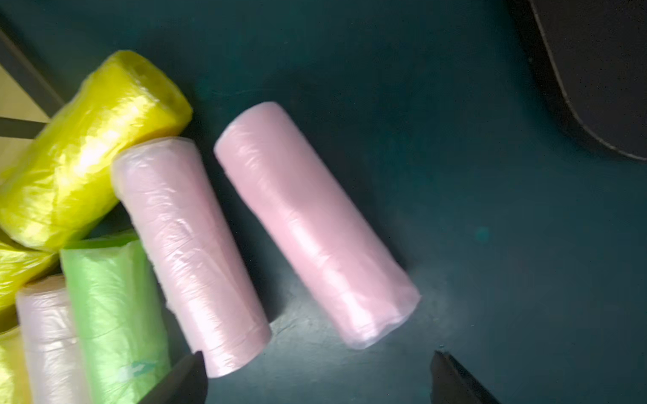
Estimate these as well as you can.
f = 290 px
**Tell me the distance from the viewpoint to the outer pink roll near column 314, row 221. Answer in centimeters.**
15.4 cm.

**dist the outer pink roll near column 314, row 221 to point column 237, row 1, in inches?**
5.9 in.

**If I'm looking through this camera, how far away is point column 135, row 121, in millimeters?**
168 mm.

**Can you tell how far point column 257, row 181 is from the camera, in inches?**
6.2 in.

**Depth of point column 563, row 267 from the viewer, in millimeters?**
187 mm.

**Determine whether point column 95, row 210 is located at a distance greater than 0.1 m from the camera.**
Yes.

